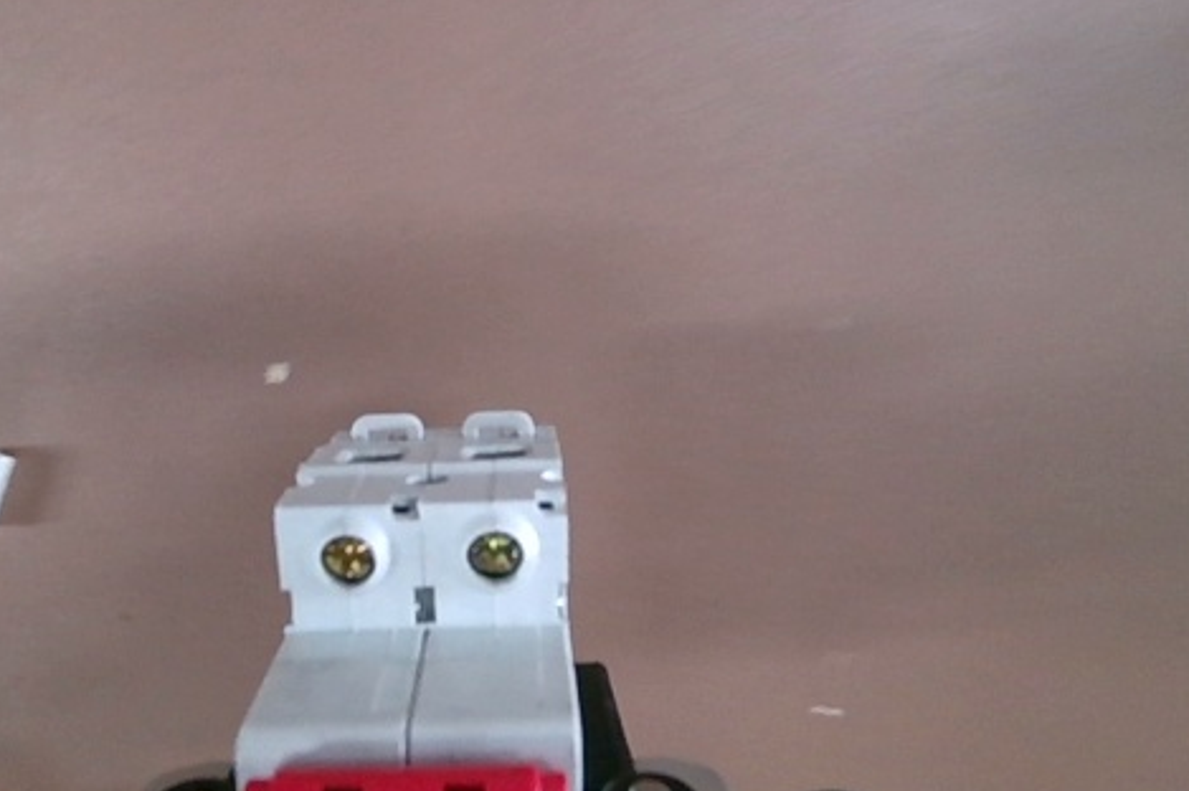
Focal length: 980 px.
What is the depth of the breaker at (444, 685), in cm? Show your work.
Real span ≈ 3.7 cm
Edges: (262, 685), (574, 685)
Span in pixels = 574 − 262 = 312 px
Distance from the camera = focal length × real span ÷ span in pixels = 980 × 3.7 ÷ 312 = 11.6 cm
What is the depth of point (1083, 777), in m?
0.242
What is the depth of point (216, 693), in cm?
24.9
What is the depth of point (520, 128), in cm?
21.9
